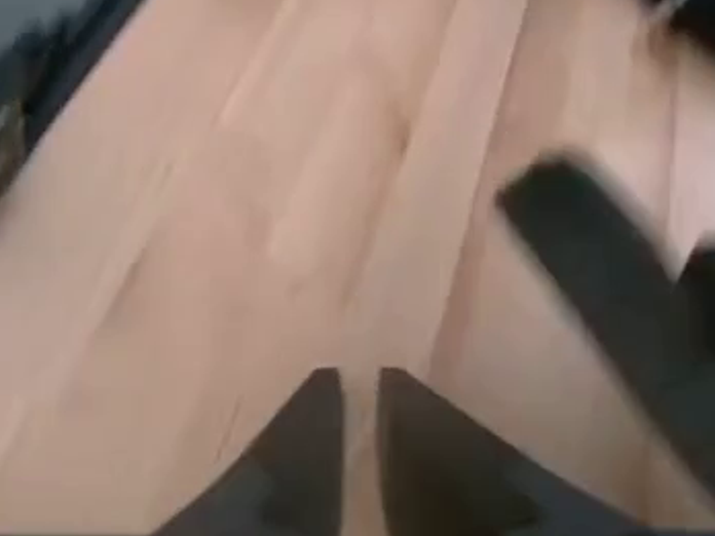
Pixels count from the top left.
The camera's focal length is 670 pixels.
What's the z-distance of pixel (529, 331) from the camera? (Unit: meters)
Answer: 0.348 m.
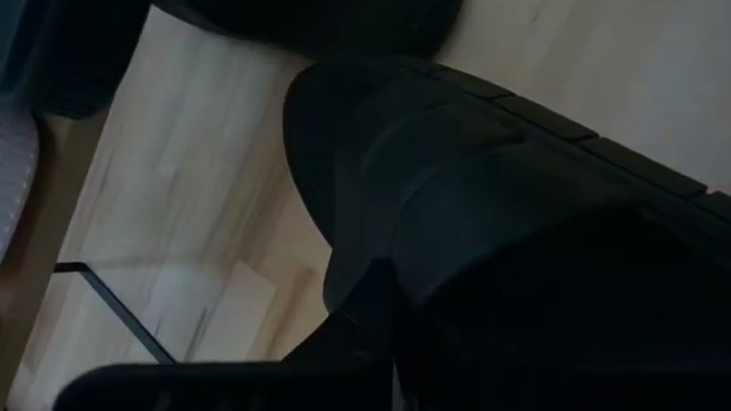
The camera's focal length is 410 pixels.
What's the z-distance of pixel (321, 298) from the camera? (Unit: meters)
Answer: 0.262 m.
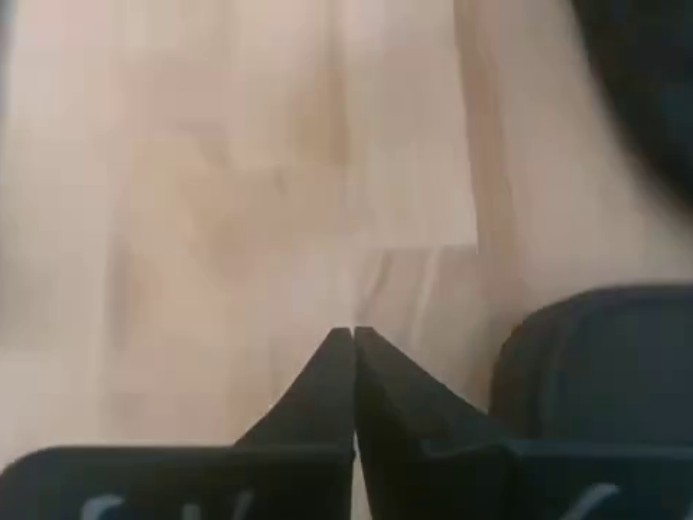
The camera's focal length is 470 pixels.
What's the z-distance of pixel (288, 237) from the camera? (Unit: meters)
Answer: 0.179 m.
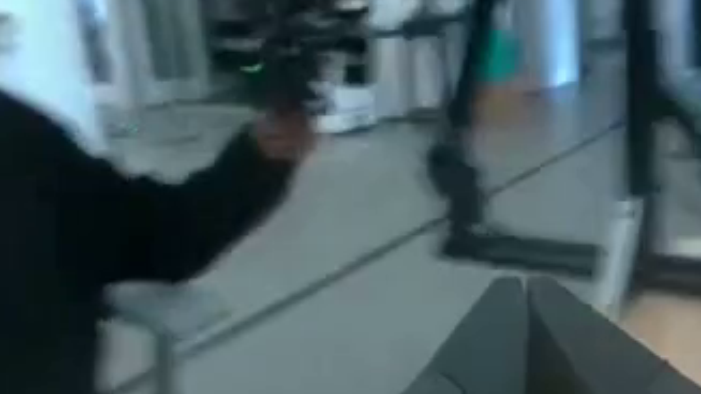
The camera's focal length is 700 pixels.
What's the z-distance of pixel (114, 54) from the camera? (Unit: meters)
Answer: 5.259 m.
